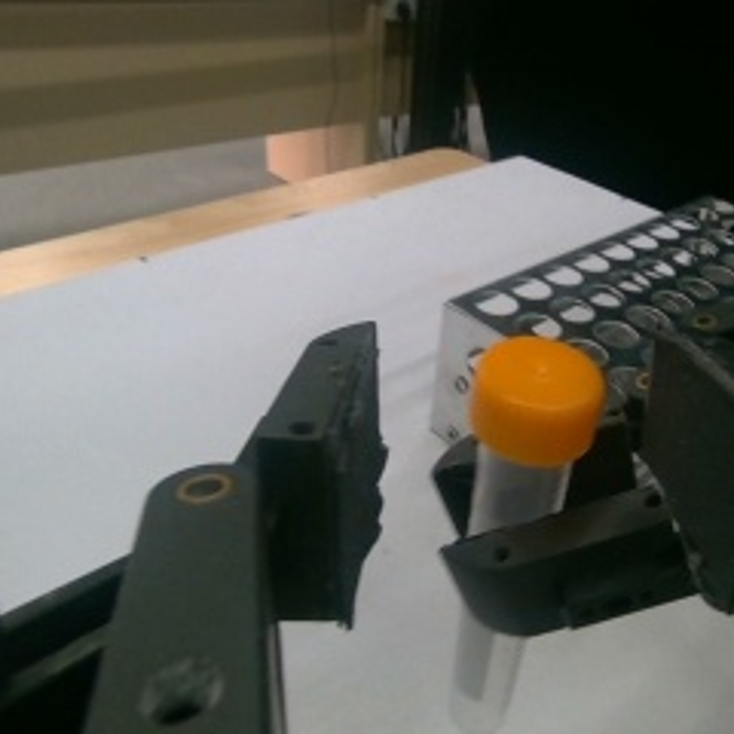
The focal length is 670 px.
<question>Width across the orange cap, please.
1. 3.6 cm 2. 2.1 cm</question>
<answer>2. 2.1 cm</answer>
<question>how far away is the orange cap from the camera in this shot
1. 5.5 cm 2. 11.0 cm</question>
<answer>2. 11.0 cm</answer>
